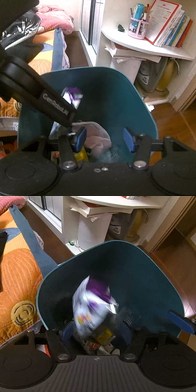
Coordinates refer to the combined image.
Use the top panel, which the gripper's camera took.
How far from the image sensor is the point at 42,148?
2.77 inches

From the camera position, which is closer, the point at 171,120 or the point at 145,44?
the point at 145,44

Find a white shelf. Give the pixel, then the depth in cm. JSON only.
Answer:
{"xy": [148, 45], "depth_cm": 49.9}

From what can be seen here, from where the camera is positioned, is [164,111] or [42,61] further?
[164,111]

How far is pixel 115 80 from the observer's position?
11.25 inches

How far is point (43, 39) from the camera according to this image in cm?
48.8

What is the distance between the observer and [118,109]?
308 mm

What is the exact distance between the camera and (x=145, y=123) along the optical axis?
20.4 cm

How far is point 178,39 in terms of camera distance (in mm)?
535

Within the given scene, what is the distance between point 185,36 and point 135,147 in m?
0.80

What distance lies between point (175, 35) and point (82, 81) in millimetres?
614

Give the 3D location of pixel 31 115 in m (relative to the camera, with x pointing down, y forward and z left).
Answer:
(0.034, 0.211, 0.132)

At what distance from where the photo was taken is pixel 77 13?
52.40 inches

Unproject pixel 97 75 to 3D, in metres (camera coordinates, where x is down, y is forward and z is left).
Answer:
(-0.055, 0.286, 0.003)

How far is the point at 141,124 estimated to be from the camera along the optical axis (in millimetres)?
216

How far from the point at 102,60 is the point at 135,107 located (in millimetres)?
572

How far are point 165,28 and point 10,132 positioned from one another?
0.83m

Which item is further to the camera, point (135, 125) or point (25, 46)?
point (25, 46)
